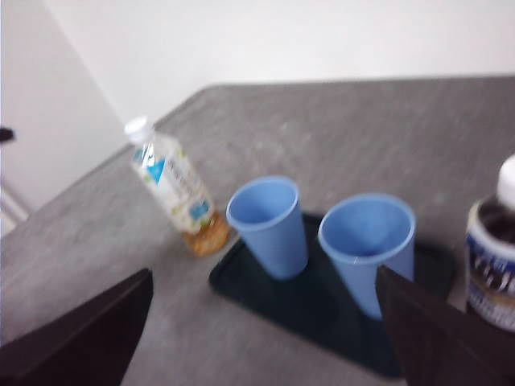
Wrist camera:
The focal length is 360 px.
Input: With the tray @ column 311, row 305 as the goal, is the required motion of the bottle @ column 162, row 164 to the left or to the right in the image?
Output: Right
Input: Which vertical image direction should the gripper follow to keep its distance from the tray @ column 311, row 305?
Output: Up
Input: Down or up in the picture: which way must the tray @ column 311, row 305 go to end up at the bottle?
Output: Up
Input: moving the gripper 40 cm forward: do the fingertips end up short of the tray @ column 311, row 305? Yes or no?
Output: No
